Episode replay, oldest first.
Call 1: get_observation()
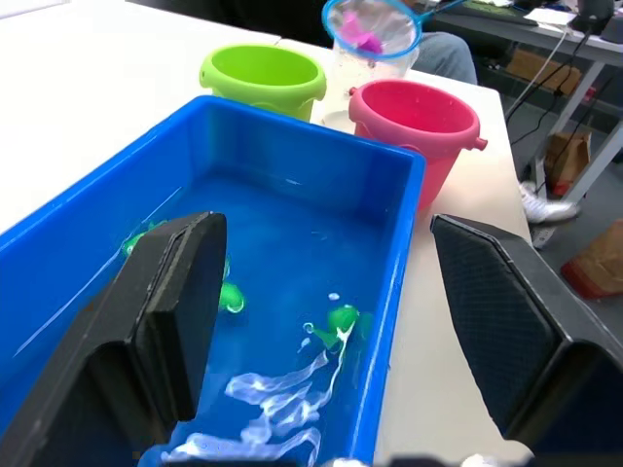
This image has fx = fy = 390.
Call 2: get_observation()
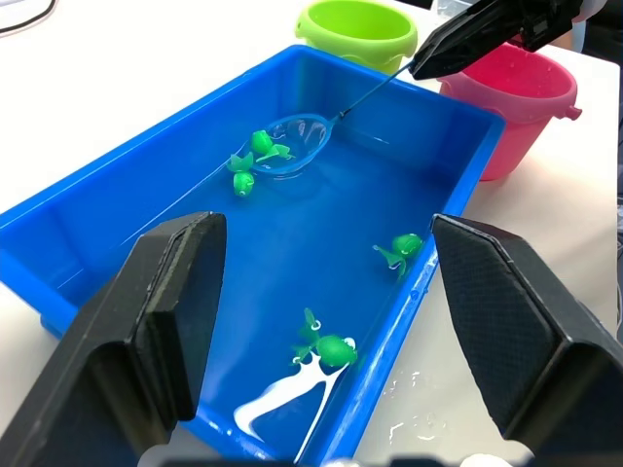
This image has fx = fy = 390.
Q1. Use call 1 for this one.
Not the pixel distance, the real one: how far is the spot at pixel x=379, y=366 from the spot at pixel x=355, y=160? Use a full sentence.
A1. The real-world distance between the spot at pixel x=379, y=366 and the spot at pixel x=355, y=160 is approximately 18.4 cm.

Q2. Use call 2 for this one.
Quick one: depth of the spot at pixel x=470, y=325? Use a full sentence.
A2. Looking through the camera, the spot at pixel x=470, y=325 is about 7.7 cm away.

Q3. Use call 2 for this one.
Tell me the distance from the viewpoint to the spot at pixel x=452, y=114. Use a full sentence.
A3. Looking through the camera, the spot at pixel x=452, y=114 is about 26.6 cm away.

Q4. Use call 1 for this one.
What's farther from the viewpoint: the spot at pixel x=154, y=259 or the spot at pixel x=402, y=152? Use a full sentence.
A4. Between the spot at pixel x=154, y=259 and the spot at pixel x=402, y=152, the one lying at greater depth is the spot at pixel x=402, y=152.

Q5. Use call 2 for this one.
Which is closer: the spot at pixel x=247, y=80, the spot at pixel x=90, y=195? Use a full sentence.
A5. Comparing the spot at pixel x=247, y=80 with the spot at pixel x=90, y=195, the nearer to the camera is the spot at pixel x=90, y=195.

